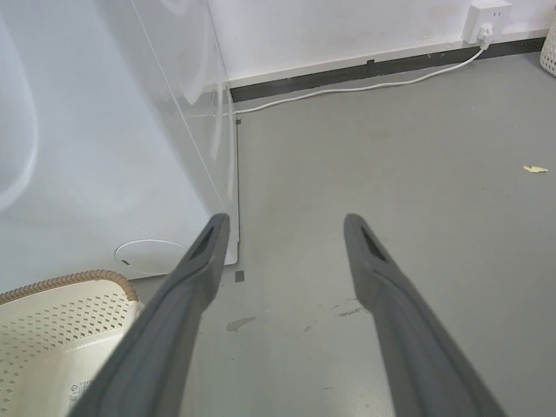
The distance from the camera to the washing machine near x=55, y=174 is 279 millimetres.
The distance from the camera to pixel x=98, y=57 is 200 millimetres.
The distance from the camera to pixel x=552, y=178 is 532 millimetres.
The distance from the camera to pixel x=37, y=17 is 176 millimetres.
The distance from the camera to pixel x=306, y=114 is 738 millimetres.
